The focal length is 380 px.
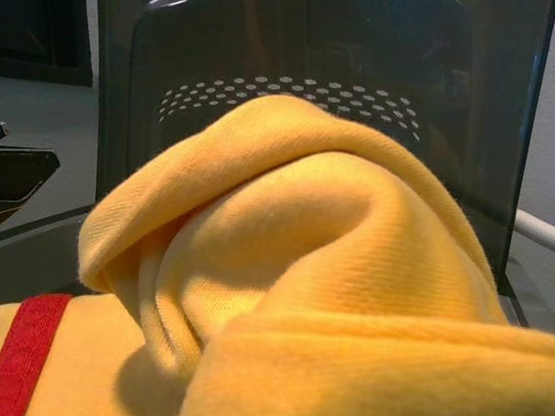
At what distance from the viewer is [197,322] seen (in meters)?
0.07

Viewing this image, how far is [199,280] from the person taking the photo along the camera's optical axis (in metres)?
0.07

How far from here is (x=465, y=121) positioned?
0.29 metres

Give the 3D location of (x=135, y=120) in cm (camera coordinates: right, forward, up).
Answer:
(-15.6, 41.4, 9.6)

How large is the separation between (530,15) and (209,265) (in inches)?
12.09

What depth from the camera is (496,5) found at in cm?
27.1

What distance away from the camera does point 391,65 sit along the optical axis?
308 millimetres

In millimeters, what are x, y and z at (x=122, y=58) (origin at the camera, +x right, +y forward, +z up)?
(-165, 400, 159)

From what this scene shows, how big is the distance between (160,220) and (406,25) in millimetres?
294

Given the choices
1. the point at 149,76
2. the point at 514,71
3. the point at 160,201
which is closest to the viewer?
the point at 160,201

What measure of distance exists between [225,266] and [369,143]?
0.112ft

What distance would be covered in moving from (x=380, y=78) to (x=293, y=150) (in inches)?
11.03

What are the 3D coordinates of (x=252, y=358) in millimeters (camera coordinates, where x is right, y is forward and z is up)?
(-3, 48, -19)

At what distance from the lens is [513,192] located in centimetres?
27.9

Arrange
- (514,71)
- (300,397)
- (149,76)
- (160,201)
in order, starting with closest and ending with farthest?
(300,397) < (160,201) < (514,71) < (149,76)

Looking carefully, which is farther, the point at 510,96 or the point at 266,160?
the point at 510,96

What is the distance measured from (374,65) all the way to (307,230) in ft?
0.94

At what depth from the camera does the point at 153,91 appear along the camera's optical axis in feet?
1.30

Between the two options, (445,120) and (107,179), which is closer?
(445,120)

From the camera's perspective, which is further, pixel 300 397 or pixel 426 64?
pixel 426 64

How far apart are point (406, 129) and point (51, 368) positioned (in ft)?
0.93

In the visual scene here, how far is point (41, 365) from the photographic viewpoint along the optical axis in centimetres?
10.7

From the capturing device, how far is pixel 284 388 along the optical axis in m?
0.05
